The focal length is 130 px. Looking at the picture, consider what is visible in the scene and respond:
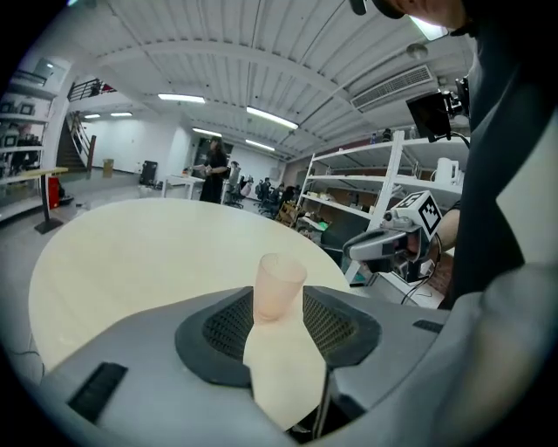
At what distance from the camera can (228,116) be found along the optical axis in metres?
3.610

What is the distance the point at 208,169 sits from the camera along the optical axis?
1832 millimetres

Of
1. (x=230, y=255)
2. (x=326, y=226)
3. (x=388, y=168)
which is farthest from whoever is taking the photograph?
(x=326, y=226)

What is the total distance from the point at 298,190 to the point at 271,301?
396.3cm

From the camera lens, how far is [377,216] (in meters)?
1.189

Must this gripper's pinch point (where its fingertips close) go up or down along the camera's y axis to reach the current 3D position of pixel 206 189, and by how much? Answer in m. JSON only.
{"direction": "up", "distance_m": 0.572}

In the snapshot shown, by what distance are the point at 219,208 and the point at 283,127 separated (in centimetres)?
419.8

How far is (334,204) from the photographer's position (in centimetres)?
189.6

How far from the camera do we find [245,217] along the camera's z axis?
0.797 m

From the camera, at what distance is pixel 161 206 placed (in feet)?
1.730

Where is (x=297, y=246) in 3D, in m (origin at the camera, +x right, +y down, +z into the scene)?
(0.082, 0.119, 0.611)

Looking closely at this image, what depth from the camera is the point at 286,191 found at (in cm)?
347.4

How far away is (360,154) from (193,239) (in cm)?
228.5

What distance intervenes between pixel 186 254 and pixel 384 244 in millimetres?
432

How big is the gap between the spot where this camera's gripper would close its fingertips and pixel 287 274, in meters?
0.134

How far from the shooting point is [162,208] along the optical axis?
513 mm

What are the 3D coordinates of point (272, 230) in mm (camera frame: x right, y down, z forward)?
(-43, 52, 712)

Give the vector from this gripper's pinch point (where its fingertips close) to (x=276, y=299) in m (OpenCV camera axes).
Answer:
(-0.013, 0.064, 0.070)

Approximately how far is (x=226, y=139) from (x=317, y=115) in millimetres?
4372

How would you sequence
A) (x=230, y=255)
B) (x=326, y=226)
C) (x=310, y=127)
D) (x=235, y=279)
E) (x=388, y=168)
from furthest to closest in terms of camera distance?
(x=310, y=127) > (x=326, y=226) > (x=388, y=168) > (x=230, y=255) > (x=235, y=279)

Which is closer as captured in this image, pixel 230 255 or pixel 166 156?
pixel 230 255

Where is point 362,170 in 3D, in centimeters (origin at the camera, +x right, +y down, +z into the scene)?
(156.4, -97.0, 219.9)

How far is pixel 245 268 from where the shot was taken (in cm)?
34.0

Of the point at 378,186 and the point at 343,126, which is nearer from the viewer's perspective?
the point at 378,186

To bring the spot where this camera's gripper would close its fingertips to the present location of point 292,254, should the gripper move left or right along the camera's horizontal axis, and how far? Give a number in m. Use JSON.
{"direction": "right", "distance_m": 0.040}

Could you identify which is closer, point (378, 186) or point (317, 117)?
point (378, 186)

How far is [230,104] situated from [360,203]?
13.608 ft
